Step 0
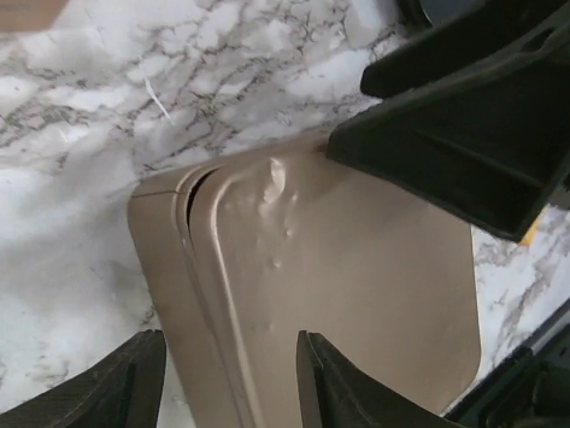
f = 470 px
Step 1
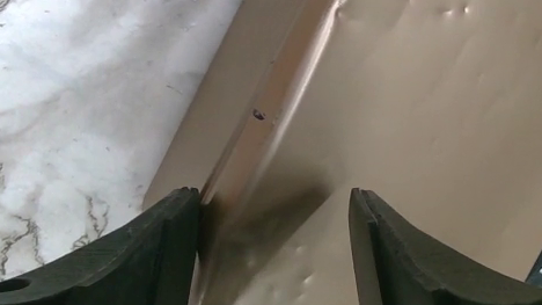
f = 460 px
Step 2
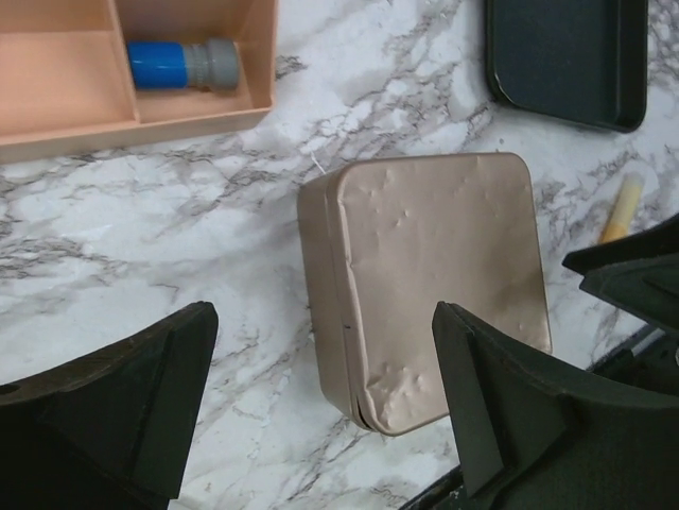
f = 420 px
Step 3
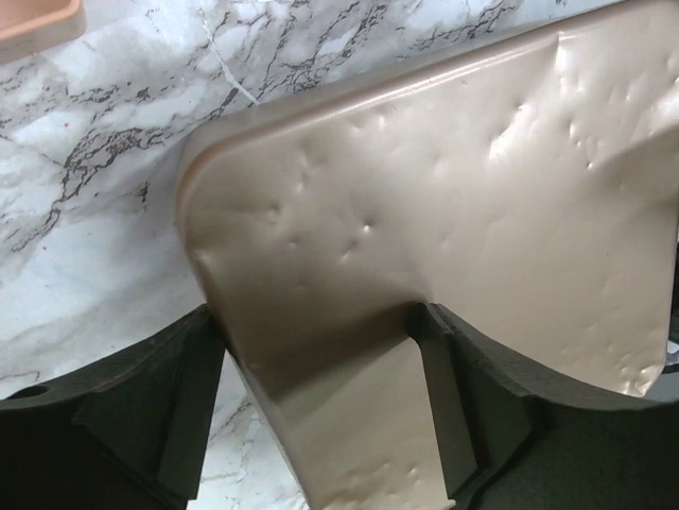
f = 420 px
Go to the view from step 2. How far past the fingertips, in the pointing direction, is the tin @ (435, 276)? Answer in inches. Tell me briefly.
Around 3.8in to go.
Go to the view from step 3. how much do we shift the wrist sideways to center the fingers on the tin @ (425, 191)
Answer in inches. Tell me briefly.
About 1.3in to the right, I think.
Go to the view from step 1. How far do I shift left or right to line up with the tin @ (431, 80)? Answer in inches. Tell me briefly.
It's 2.2in to the right.
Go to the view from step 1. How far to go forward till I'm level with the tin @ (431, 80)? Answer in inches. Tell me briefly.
Close to 1.5in.
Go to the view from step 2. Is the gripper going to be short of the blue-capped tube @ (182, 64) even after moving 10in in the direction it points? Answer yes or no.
no
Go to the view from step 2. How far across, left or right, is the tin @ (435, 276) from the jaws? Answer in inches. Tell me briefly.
It's 2.8in to the right.
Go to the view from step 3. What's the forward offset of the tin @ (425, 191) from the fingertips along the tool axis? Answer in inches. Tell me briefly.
0.8in or so.
